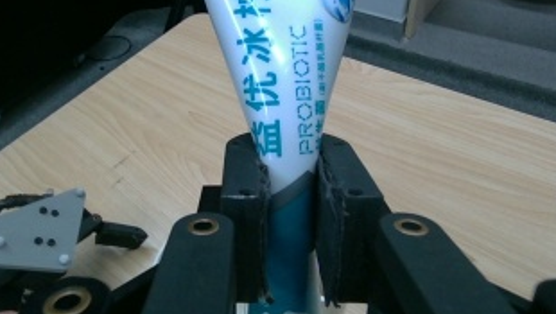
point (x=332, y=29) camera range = 0.08 m
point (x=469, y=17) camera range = 1.63 m
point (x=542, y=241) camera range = 0.33 m
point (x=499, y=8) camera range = 1.65 m
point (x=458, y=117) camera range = 0.43 m
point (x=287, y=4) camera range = 0.08 m
